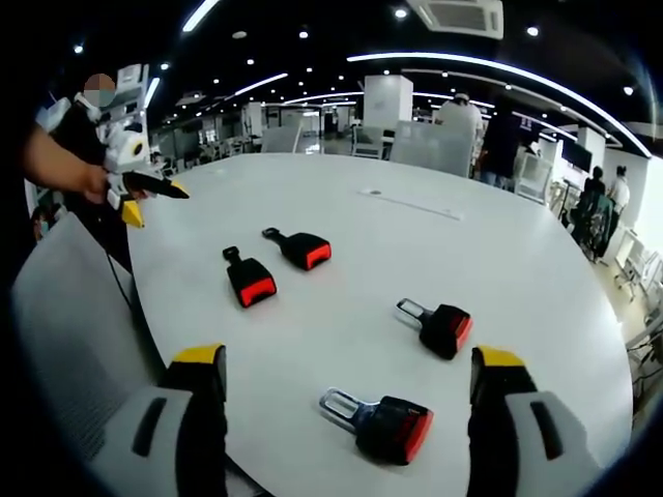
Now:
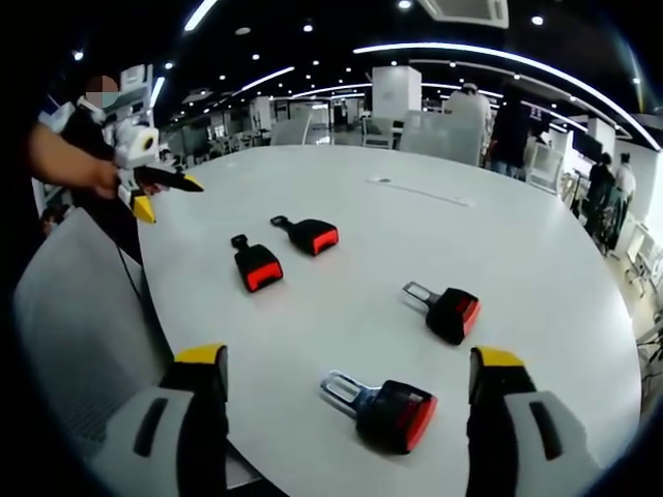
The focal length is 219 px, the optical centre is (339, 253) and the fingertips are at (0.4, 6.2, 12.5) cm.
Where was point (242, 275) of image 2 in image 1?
[235, 290]
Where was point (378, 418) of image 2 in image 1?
[377, 433]
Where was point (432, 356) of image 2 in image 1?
[426, 371]
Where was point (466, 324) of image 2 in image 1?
[459, 340]
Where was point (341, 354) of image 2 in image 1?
[336, 369]
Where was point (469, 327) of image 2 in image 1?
[462, 342]
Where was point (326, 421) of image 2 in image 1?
[325, 436]
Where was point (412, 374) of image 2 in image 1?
[407, 389]
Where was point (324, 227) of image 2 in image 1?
[317, 241]
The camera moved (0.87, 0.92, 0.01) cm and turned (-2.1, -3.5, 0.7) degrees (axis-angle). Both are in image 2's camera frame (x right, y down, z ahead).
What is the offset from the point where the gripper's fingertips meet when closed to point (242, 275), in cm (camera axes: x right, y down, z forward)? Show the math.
Same point in image 1: (235, 290)
Lens distortion: too large to triangulate
Depth by eye ≈ 24.8 cm
Right of the camera ≈ -11.7 cm
Down from the camera ≈ 2.7 cm
From the fingertips = (right, down, depth) - fingertips = (-11.7, 2.7, 24.8) - (0.4, 6.2, 12.5) = (-12.1, -3.5, 12.3) cm
Would closing now pinch that exact spot? no
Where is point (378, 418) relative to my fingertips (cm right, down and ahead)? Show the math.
Same point in image 1: (377, 433)
Lens distortion: too large to triangulate
Depth by eye ≈ 11.4 cm
Right of the camera ≈ 2.7 cm
Down from the camera ≈ 11.0 cm
From the fingertips = (right, down, depth) - fingertips = (2.7, 11.0, 11.4) - (0.4, 6.2, 12.5) = (2.3, 4.8, -1.1) cm
Would closing now pinch that exact spot? no
